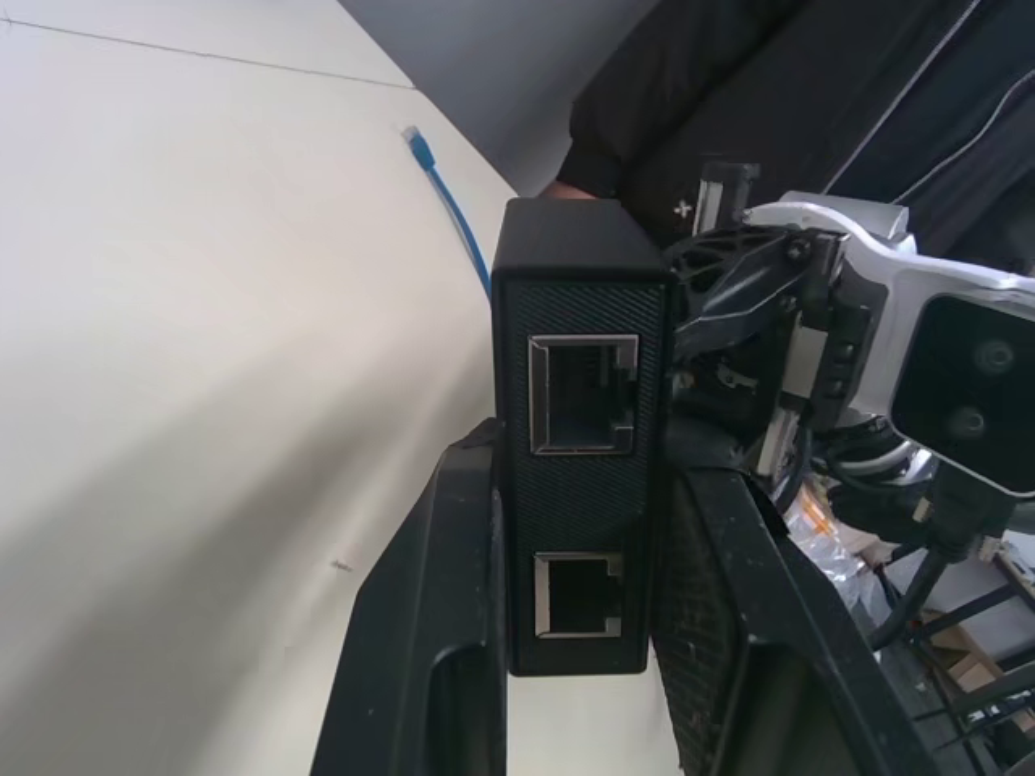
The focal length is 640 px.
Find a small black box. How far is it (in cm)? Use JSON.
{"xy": [584, 286], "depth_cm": 7.3}
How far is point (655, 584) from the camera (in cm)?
8.3
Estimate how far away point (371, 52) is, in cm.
62.9
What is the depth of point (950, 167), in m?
0.650
